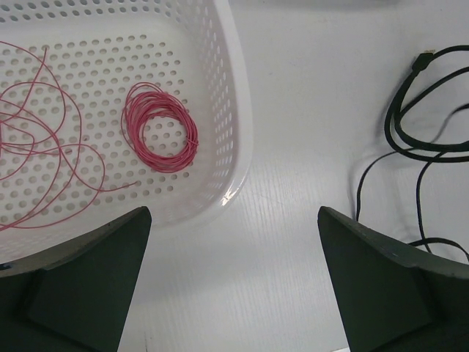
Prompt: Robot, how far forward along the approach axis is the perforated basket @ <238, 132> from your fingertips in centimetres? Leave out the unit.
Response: 8.5

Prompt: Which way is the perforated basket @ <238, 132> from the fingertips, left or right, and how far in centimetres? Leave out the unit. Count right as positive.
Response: 0.3

